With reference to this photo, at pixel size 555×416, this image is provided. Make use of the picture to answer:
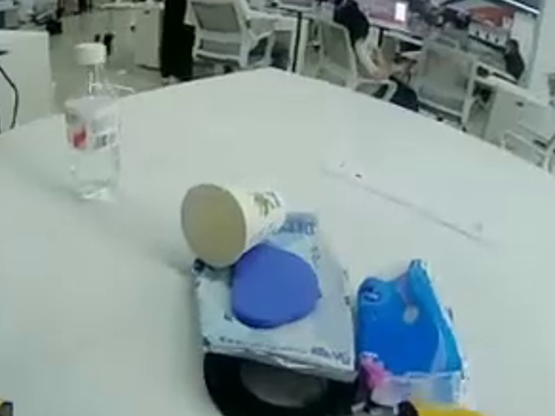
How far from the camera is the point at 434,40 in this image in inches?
112.30

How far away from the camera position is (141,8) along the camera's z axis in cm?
398.3

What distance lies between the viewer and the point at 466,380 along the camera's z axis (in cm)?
24.2

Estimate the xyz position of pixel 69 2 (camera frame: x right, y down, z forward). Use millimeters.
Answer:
(-2823, -3043, 4656)

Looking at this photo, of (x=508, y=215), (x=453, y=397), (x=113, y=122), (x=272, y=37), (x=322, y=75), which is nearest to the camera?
(x=453, y=397)

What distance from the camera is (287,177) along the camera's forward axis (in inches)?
21.94

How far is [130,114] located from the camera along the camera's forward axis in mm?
688

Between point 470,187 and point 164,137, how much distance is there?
535 millimetres

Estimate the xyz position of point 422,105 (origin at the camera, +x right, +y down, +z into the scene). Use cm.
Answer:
(119.7, -82.8, 303.9)

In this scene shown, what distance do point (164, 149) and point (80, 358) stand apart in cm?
38.5

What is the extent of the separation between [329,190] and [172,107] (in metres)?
0.385

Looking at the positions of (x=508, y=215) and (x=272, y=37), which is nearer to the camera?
(x=508, y=215)

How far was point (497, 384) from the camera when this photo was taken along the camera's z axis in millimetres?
295

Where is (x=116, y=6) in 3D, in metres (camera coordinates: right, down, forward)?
(-1.978, -2.702, 4.490)

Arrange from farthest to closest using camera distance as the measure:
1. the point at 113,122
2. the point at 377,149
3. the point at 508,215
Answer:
the point at 377,149 > the point at 508,215 > the point at 113,122

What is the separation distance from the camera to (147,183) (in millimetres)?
480

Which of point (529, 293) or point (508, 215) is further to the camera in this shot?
point (508, 215)

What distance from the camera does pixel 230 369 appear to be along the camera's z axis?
0.850 feet

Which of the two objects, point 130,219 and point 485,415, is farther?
point 130,219

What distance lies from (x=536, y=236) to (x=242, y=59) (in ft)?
8.825

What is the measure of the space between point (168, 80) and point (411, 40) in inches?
90.14

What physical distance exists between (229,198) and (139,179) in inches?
8.60

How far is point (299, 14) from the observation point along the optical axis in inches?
136.51
